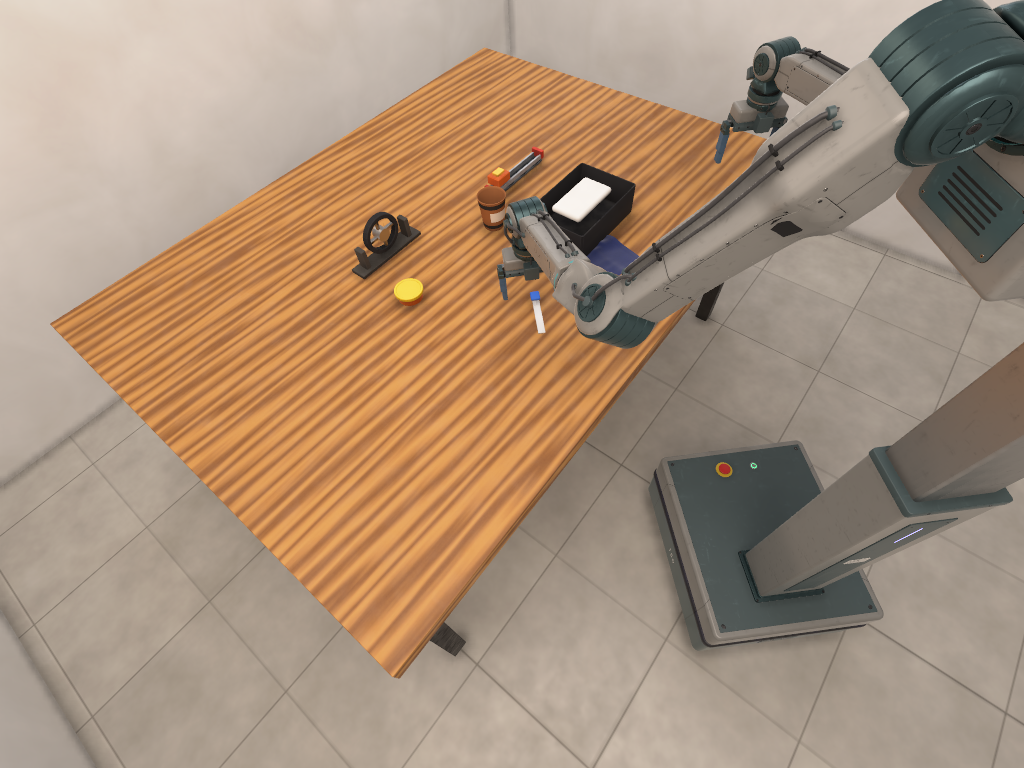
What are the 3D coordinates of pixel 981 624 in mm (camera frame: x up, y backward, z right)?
(-705, -1480, 1376)

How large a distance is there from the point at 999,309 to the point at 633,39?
198.8cm

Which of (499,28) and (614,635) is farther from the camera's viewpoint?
(499,28)

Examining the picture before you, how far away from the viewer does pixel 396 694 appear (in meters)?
1.464

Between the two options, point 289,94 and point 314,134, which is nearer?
point 289,94

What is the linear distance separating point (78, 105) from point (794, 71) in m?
1.961

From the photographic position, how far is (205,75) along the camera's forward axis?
175.8 cm

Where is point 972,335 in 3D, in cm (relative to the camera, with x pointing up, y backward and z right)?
(19.6, -203.6, 185.6)

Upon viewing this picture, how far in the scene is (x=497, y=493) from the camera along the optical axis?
1005mm

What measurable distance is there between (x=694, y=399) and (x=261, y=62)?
2.062 m

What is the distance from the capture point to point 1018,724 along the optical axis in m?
1.349

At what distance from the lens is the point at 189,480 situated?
187.4 cm

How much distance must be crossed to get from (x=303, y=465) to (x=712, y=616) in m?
1.070

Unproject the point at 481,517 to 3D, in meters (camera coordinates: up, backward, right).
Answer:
(-0.259, -0.980, -0.059)

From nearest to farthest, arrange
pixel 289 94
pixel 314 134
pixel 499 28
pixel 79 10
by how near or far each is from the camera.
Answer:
pixel 79 10
pixel 289 94
pixel 314 134
pixel 499 28

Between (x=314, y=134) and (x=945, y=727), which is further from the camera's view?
(x=314, y=134)

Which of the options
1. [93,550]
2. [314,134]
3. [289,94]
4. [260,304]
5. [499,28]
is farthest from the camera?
[499,28]

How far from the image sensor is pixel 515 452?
1051 mm

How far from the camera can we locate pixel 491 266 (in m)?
1.354

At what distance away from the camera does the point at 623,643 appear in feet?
4.934

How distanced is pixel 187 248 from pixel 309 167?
0.460 metres

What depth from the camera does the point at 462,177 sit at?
157.4 centimetres

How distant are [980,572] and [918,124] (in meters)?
1.764
